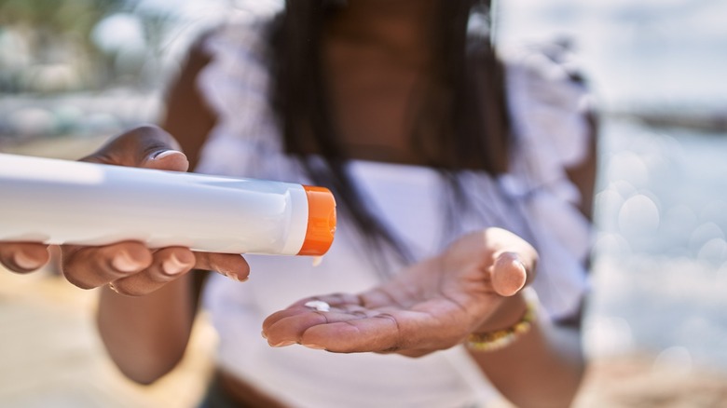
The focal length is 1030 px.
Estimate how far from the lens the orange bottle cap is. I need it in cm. I'd say 64.0 centimeters.
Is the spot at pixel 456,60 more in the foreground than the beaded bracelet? no
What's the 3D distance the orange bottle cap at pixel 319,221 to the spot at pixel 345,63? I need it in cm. About 46.6 centimeters apart.
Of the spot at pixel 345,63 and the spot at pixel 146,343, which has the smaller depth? The nearer one is the spot at pixel 146,343.
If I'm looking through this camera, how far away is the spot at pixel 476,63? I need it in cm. It's roughly 104.2 centimeters from the lens.
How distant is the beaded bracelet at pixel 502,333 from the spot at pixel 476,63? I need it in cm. Close to 36.0 centimeters.
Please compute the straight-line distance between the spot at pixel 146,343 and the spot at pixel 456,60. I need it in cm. Just about 41.0 centimeters.
